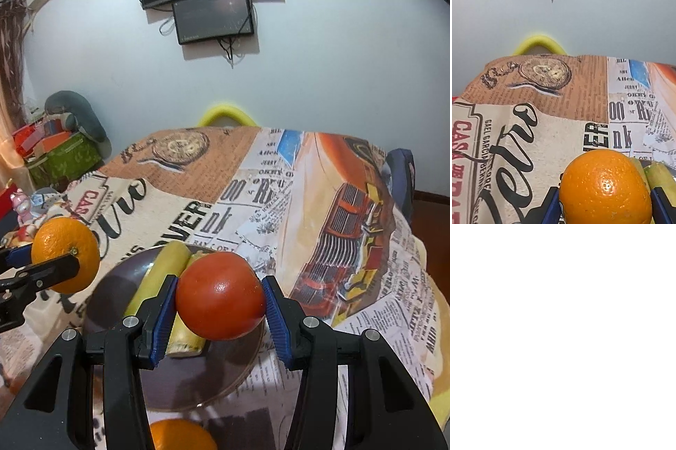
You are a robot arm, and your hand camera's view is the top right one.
how far away is the surface at <674, 138> from the orange at <605, 199>
No need to be exact. Looks like 266 mm.
What's the additional depth of the surface at <538, 169> compared with the orange at <605, 199>? No need to be exact. 168 mm.
Distance of the surface at <572, 62> from the lens? No need to be exact. Estimated at 497 mm.
How far away does the surface at <657, 144> sit from the point where this was shot? No need to be exact. About 288 mm from the camera.
Identify whichever of the surface at <597, 28> and the surface at <674, 138> lies farther from the camera. The more distant is the surface at <597, 28>.
Depth to the surface at <592, 30>, please. No need to be exact. About 1133 mm from the camera.
Could you estimate how far the surface at <514, 212> is from the camera? No need to be exact. I'd estimate 196 mm.
